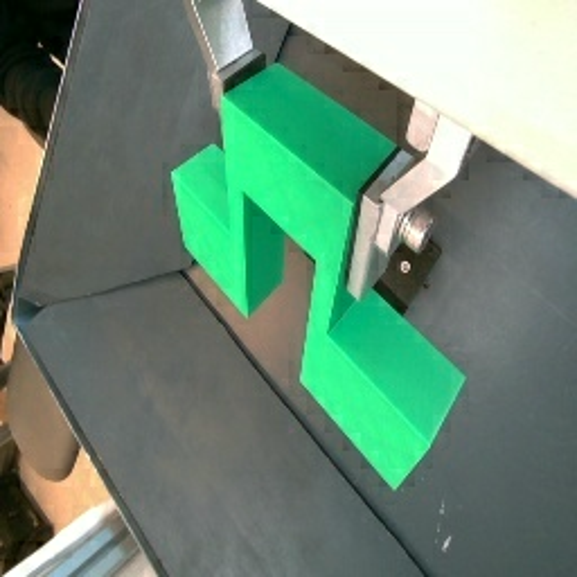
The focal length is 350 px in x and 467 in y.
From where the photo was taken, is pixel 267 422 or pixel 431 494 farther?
pixel 267 422

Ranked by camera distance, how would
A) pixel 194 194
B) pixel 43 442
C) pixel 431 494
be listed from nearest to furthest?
pixel 194 194 < pixel 431 494 < pixel 43 442

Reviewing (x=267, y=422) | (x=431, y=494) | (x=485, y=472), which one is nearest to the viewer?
(x=485, y=472)

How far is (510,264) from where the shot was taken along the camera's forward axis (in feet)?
1.147

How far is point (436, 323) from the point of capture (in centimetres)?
38.5

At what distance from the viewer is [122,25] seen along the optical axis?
0.376m

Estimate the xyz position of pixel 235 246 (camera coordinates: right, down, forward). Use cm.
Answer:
(-2.3, -1.6, 17.7)

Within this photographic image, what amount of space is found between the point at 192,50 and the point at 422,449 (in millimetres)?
419

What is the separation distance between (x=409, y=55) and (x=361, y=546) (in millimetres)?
435

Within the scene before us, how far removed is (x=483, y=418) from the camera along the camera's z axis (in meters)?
0.370

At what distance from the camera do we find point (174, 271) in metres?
0.539

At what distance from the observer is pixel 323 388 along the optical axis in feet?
0.568

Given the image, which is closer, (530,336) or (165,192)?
(530,336)

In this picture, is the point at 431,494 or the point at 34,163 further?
the point at 34,163

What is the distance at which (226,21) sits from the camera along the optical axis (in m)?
0.130

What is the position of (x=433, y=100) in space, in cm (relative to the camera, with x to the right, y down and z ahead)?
(3.0, -2.8, 7.0)

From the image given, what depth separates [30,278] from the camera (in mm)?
466

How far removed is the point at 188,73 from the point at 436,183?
40.8 centimetres

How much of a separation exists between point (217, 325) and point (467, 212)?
0.336 m

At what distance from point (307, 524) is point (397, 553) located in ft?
0.355

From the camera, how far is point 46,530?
319.8 centimetres

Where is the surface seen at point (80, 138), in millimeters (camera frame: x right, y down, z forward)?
(-230, -128, 397)

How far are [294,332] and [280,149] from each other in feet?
1.159
